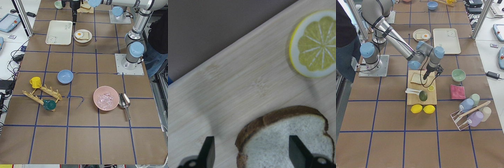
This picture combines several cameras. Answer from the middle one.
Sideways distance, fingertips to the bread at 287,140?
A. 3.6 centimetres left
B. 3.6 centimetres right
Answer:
B
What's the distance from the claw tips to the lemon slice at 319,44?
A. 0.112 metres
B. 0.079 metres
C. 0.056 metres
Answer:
A
